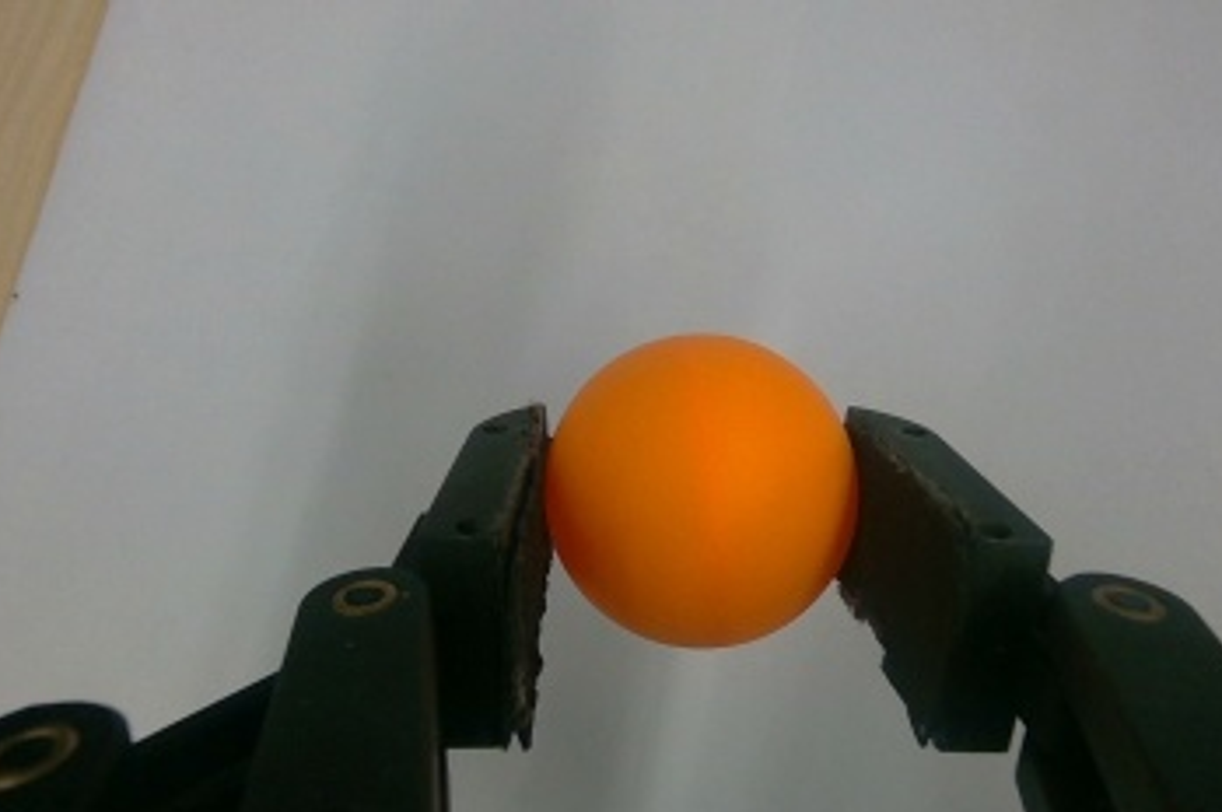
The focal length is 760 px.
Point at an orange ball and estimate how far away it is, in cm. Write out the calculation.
Pixel: (698, 449)
Endpoints: (547, 491), (856, 491)
Apparent size = 856 - 547 = 309 px
Actual size ≈ 3.5 cm
Depth = focal length × actual size / apparent size = 760 × 3.5 / 309 = 8.6 cm
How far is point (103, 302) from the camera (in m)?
0.245
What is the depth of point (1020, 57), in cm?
20.3
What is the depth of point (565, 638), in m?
0.201
